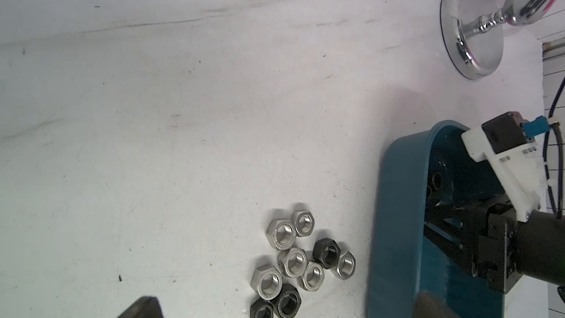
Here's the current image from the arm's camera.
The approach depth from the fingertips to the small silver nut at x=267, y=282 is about 9.8 centimeters.
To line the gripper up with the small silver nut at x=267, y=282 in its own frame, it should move 0.8 centimeters to the left and 11.2 centimeters down.
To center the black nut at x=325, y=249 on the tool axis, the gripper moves 4.9 centimeters to the right and 11.0 centimeters down.
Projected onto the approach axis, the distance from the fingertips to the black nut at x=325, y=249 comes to 13.2 centimeters.
